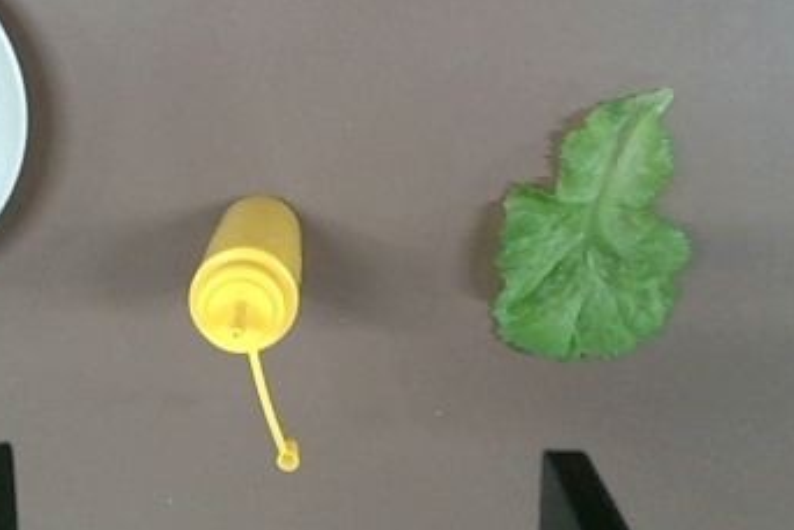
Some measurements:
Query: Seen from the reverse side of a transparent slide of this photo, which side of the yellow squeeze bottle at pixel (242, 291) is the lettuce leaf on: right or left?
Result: left
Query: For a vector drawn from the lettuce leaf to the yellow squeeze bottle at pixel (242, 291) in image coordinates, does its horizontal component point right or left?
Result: left
